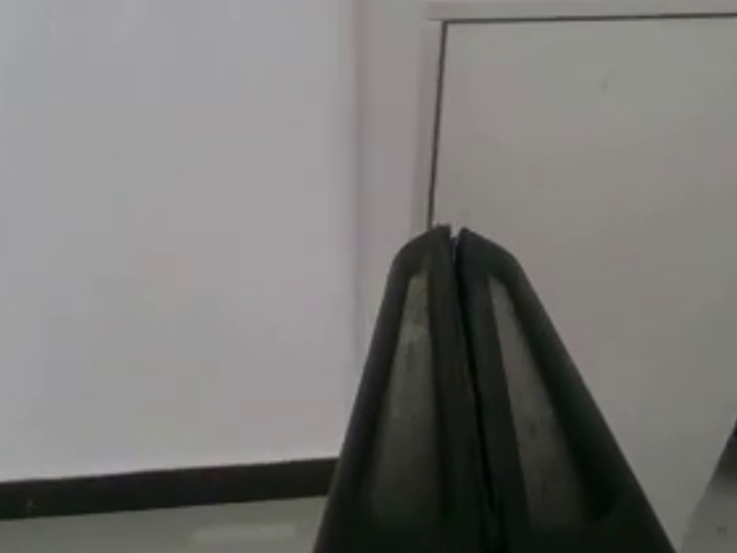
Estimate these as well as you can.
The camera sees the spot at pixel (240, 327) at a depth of 93 cm.
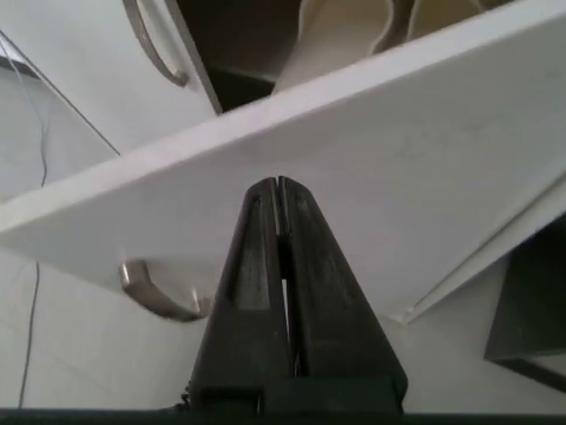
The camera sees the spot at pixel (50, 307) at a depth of 105 cm.
